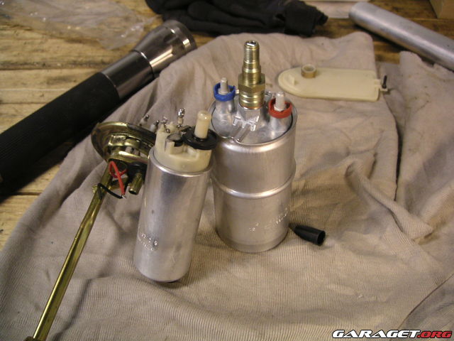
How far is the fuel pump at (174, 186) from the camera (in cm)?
34.7
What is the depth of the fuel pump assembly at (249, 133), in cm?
35.5
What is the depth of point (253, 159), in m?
0.324
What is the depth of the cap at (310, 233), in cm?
39.8
